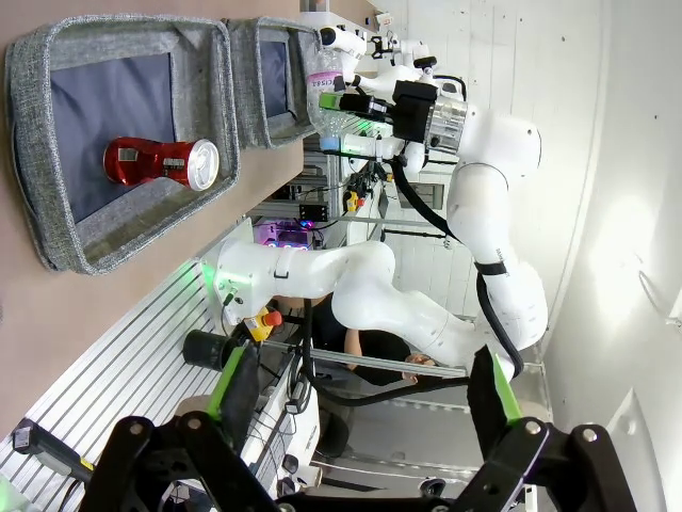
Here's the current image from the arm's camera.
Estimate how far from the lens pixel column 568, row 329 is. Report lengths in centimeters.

Pixel column 568, row 329 sits about 316.6 centimeters away.

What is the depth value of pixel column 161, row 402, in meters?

Its depth is about 0.691 meters.

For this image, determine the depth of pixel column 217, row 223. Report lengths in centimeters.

Looks like 60.9 centimeters.

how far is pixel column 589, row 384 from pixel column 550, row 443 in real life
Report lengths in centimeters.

It's about 322.4 centimeters.

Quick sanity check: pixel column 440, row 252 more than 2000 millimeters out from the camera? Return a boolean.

True

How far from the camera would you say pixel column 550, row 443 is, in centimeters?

The depth is 9.0 centimeters.

